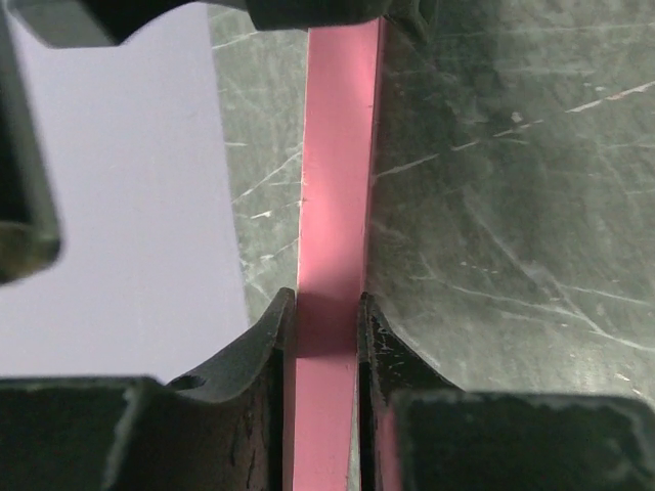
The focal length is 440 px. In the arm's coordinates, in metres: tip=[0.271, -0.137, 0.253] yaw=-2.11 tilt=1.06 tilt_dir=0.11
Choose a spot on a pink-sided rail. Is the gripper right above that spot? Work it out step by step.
Pink-sided rail: pixel (344, 46)
Going straight down, the gripper lands at: (590, 248)
Offset right in the image ≈ 0.017 m, ignoring height (the point only appears left of the landing spot because of the viewpoint)
Offset up in the image ≈ 0.077 m
Image right, in the arm's axes = (cos(yaw), sin(yaw)) = (cos(-2.11), sin(-2.11)) = (-0.513, -0.858)
Image up, in the arm's axes = (-sin(yaw), cos(yaw)) = (0.858, -0.513)
Move = offset right · image right + offset up · image up = 0.017 · (-0.513, -0.858) + 0.077 · (0.858, -0.513) = (0.057, -0.054) m
Target = tip + move = (0.271, -0.137) + (0.057, -0.054) = (0.328, -0.191) m
Distance to move = √(0.057² + (-0.054)²) = 0.079 m
Lined up (within 0.02 m)? 0.079 ≥ 0.02, so no
